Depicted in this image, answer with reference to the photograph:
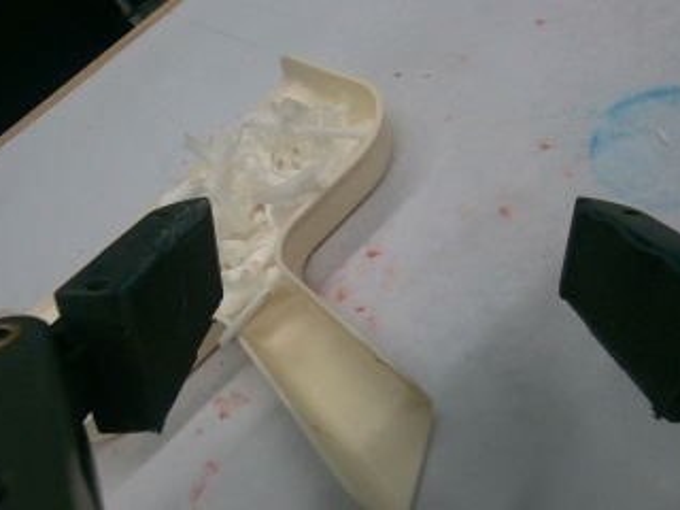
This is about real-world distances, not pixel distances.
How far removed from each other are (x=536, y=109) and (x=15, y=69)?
186.2 centimetres

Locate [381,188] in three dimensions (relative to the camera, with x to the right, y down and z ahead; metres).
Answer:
(0.016, -0.025, 0.175)

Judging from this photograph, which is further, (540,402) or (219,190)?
(219,190)

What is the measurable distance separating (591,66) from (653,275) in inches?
4.79

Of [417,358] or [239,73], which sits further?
[239,73]

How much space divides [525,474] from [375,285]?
7.0 centimetres

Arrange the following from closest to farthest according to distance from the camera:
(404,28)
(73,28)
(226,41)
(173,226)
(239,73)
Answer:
(173,226) < (404,28) < (239,73) < (226,41) < (73,28)

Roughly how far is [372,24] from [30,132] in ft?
0.919

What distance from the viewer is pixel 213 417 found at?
0.491ft

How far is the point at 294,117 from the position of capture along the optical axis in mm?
174

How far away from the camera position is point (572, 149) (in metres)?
0.147

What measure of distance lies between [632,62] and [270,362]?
16.3 cm

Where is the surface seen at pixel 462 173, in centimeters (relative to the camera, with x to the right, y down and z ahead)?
(4.4, -2.9, 16.2)

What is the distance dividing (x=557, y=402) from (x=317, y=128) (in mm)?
119

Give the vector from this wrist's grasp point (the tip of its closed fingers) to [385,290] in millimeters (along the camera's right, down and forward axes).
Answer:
(4, 16, 42)

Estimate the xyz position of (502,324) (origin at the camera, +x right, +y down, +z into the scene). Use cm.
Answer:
(4.6, 1.9, 12.6)

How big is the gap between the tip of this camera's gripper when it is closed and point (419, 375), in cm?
4.5

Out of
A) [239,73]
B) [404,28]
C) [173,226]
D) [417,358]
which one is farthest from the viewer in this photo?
[239,73]

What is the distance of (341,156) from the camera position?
167 mm

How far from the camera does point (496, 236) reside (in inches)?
5.59

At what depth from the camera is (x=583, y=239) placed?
3.65 inches

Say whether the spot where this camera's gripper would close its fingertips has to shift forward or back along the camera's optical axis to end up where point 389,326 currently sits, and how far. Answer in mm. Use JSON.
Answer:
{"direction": "forward", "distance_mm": 34}

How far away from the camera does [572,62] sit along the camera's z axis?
169 millimetres

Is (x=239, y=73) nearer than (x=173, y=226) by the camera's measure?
No

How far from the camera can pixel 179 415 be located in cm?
15.6

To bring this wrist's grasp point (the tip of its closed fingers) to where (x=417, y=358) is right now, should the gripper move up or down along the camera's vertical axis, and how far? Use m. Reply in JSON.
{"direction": "down", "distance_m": 0.034}

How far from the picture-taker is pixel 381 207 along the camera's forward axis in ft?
0.555
